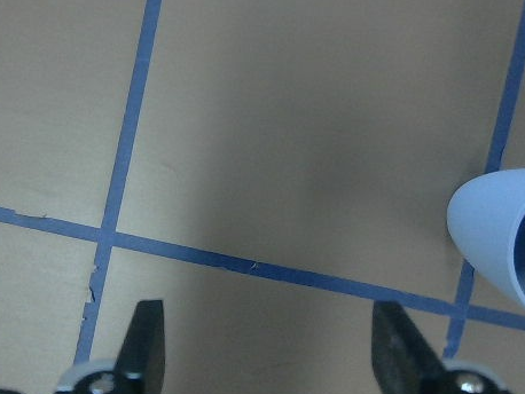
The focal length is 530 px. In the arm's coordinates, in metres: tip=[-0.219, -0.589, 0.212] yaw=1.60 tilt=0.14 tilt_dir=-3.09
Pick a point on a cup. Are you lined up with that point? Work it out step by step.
Cup: pixel (518, 221)
Where the gripper would land: (248, 232)
Gap right in the picture ≈ 0.125 m
Gap up in the picture ≈ 0.018 m
Picture right, in the arm's axes = (cos(yaw), sin(yaw)) = (cos(1.60), sin(1.60)) = (-0.029, 1.000)
Picture up, in the arm's axes = (-sin(yaw), cos(yaw)) = (-1.000, -0.029)
Move = gap right × picture right + gap up × picture up = 0.125 × (-0.029, 1.000) + 0.018 × (-1.000, -0.029) = (-0.022, 0.124) m
Goal = tip + move = (-0.219, -0.589) + (-0.022, 0.124) = (-0.241, -0.465) m
Distance to move = √((-0.022)² + 0.124²) = 0.126 m
Lined up (within 0.02 m)? 0.126 ≥ 0.02, so no
